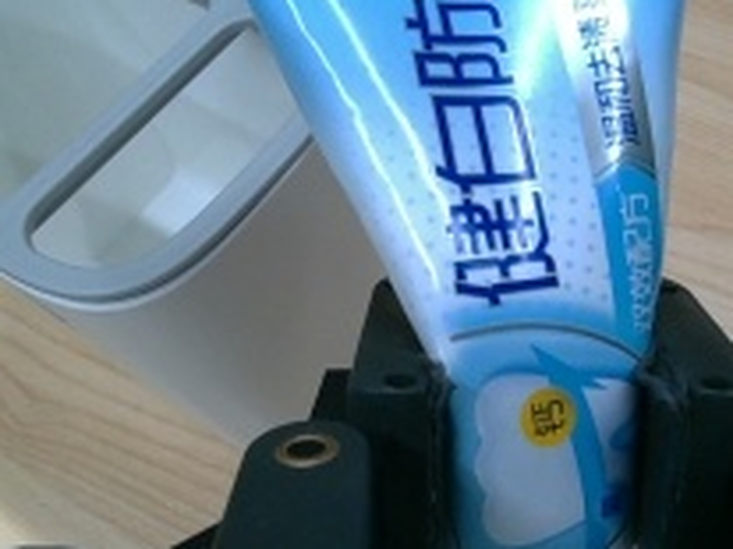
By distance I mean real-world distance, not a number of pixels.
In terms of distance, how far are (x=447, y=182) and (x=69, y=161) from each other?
4.01 inches

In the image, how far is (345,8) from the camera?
8.2 cm

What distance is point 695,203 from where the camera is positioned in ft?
0.838

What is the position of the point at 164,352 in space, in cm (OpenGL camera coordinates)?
(-4.0, -1.6, -16.1)

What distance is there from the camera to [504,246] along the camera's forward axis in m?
0.079

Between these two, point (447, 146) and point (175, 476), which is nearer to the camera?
point (447, 146)

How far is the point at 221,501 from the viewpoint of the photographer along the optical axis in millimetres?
237

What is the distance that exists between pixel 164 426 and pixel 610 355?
7.82 inches

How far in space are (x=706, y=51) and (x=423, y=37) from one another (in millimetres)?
249

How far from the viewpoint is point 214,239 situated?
0.142 m

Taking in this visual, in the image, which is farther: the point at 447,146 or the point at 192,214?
the point at 192,214

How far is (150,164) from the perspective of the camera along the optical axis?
0.169 meters

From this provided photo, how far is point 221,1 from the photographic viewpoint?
0.173 m

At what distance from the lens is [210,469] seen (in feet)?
0.794

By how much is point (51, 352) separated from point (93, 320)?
13.7 cm

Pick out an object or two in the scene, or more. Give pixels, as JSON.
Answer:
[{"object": "grey holder", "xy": [33, 146]}]

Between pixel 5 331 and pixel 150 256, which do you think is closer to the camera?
pixel 150 256

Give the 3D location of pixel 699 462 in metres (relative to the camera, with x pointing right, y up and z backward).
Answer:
(0.032, -0.018, -0.069)
